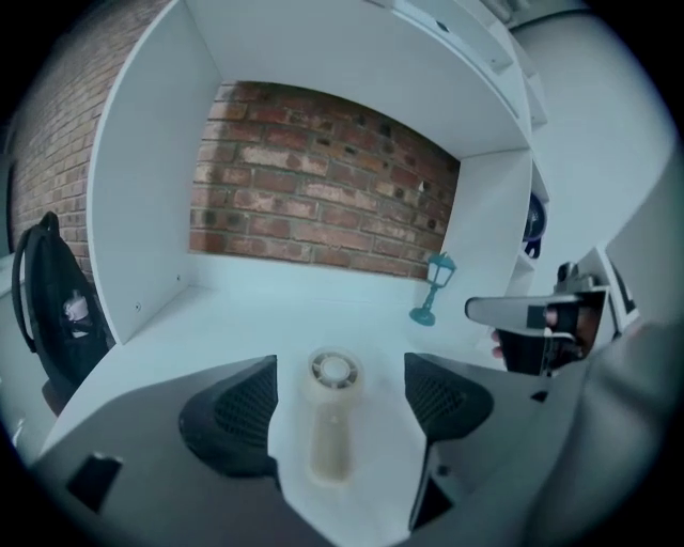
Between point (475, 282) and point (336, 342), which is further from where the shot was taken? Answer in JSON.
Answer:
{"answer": "point (475, 282)"}
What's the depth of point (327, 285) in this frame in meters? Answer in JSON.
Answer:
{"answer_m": 0.419}
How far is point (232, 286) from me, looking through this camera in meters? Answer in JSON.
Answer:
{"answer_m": 0.350}
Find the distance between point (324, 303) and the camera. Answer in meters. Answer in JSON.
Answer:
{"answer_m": 0.407}
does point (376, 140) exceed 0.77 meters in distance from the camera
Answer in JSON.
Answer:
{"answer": false}
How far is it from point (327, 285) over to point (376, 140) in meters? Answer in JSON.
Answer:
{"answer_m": 0.457}
